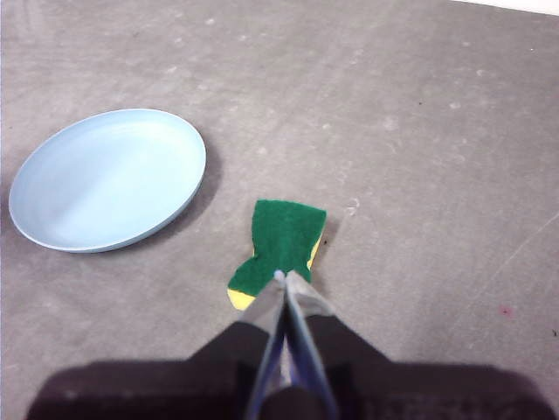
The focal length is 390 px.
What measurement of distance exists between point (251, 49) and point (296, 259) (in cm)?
39.5

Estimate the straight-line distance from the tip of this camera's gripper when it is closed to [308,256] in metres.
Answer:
0.21

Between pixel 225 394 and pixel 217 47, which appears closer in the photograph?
pixel 225 394

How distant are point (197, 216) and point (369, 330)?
20.1cm

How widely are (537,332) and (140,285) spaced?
33.6 centimetres

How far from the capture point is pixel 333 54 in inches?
22.69

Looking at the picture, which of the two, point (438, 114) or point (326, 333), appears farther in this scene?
point (438, 114)

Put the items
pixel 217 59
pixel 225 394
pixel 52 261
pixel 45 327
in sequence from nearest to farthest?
pixel 225 394, pixel 45 327, pixel 52 261, pixel 217 59

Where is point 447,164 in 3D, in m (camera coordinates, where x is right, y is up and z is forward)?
(0.175, 0.049, 0.429)

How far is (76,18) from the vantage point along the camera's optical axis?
27.42 inches

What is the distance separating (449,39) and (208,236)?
1.516 ft

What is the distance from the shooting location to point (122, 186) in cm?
43.2

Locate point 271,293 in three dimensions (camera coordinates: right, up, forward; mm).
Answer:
(-4, -24, 112)

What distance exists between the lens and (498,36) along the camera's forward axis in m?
0.58

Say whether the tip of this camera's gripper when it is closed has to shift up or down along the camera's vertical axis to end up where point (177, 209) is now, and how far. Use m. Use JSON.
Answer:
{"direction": "up", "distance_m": 0.025}

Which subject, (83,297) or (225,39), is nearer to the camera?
(83,297)

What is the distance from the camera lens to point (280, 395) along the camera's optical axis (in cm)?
9.3

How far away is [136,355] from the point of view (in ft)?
1.05

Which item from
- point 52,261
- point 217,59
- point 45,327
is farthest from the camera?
point 217,59

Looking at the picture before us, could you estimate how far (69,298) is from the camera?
355 millimetres

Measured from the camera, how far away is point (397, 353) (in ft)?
1.01

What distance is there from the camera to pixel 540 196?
0.39 metres

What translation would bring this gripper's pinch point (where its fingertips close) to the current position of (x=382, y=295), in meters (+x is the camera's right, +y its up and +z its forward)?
(0.083, -0.048, 0.206)

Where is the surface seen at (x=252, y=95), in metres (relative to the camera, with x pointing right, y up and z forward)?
(-0.045, 0.151, 0.527)

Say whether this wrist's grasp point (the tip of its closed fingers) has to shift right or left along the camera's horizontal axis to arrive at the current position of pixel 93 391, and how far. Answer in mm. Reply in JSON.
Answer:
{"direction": "left", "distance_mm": 25}

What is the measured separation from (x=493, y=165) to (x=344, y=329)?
397 millimetres

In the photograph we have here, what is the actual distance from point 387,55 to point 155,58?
1.128 ft
